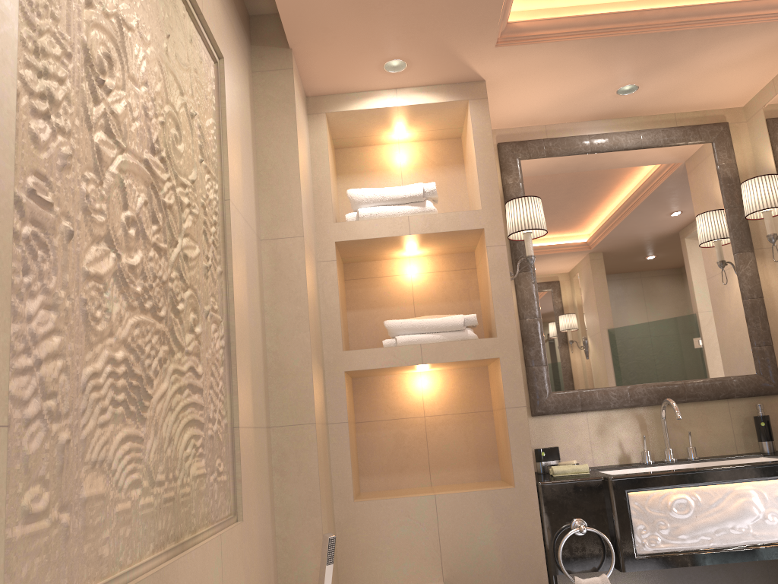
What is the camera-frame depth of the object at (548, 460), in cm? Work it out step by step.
Edge pixels: (547, 447), (547, 474)
Actual size across the view ≈ 11.5 cm
Apparent size = 474 - 447 = 27 px
Focal length ≈ 670 px
Depth = focal length × actual size / apparent size = 670 × 11.5 / 27 = 285.4 cm
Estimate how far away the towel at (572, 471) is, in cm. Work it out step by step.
Edge pixels: (549, 471), (589, 468)
Actual size across the view ≈ 16.4 cm
Apparent size = √((589 - 549)² + (471 - 468)²) = 40 px
Depth = focal length × actual size / apparent size = 670 × 16.4 / 40 = 274.7 cm
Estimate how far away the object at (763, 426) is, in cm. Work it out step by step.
Edge pixels: (758, 404), (768, 454)
Actual size across the view ≈ 22.5 cm
Apparent size = √((768 - 758)² + (454 - 404)²) = 51 px
Depth = focal length × actual size / apparent size = 670 × 22.5 / 51 = 295.6 cm
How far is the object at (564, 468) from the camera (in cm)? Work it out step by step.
Edge pixels: (548, 470), (583, 468)
Actual size across the view ≈ 14.4 cm
Apparent size = √((583 - 548)² + (470 - 468)²) = 35 px
Depth = focal length × actual size / apparent size = 670 × 14.4 / 35 = 275.7 cm
